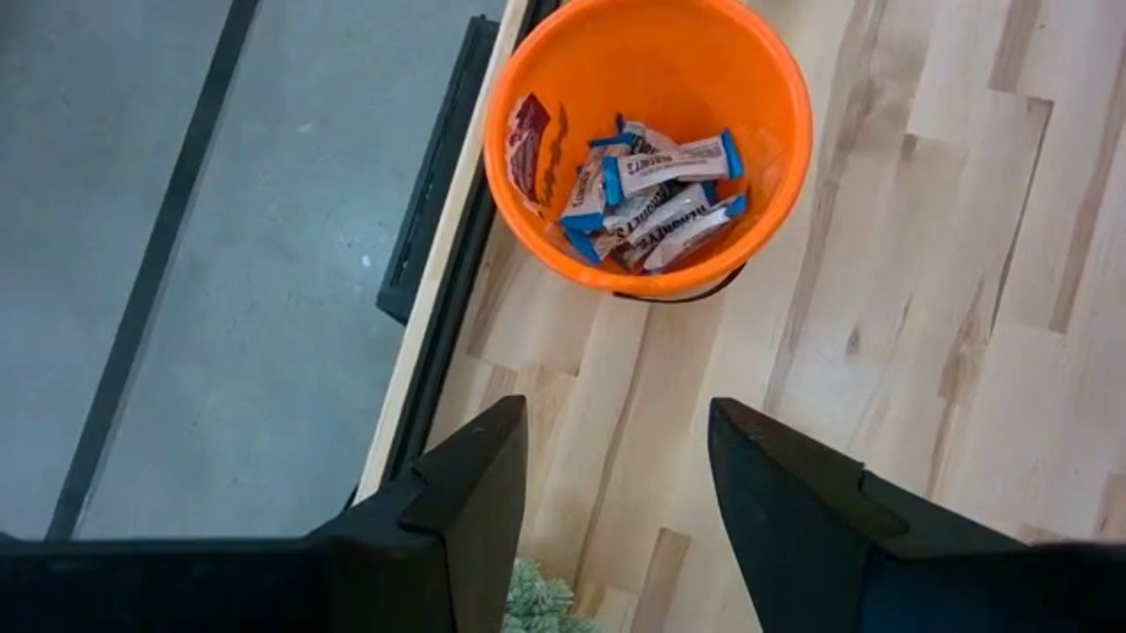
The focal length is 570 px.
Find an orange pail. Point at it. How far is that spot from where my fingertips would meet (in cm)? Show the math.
Where the fingertips would meet: pixel (621, 421), depth ≈ 11.0 cm
Orange pail: pixel (796, 106), depth ≈ 28.4 cm
Forward = object depth - fingertip depth = 28.4 - 11.0 = 17.4 cm
Right of the fingertips ≈ 10.4 cm
Down from the fingertips ≈ -12.7 cm
Distance = sqrt(forward^2 + right^2 + down^2) = sqrt(17.4^2 + 10.4^2 + (-12.7)^2) = 23.9 cm
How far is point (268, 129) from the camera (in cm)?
142.4
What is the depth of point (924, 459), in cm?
38.6
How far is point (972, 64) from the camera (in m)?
0.401
